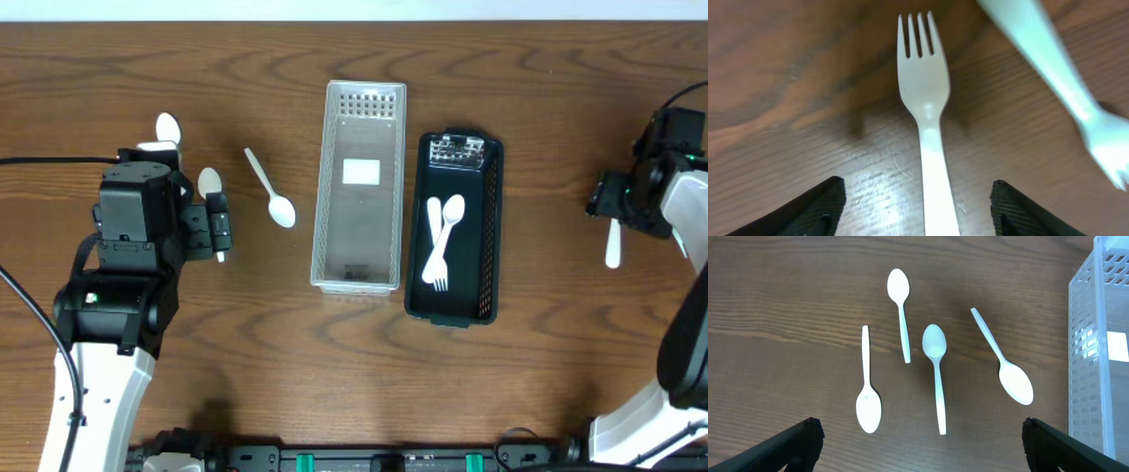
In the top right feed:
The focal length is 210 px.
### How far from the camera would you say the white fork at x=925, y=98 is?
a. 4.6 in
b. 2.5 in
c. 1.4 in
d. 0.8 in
a

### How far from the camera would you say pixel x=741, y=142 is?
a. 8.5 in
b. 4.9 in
b

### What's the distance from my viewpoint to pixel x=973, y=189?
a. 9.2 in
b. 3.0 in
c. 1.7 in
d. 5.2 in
d

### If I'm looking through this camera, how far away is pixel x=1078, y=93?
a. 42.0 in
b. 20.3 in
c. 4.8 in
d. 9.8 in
c

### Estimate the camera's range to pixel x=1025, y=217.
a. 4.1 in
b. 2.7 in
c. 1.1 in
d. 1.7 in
b

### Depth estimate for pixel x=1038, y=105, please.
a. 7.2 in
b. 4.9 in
b

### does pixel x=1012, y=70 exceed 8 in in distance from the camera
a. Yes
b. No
b

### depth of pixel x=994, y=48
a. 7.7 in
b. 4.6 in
b

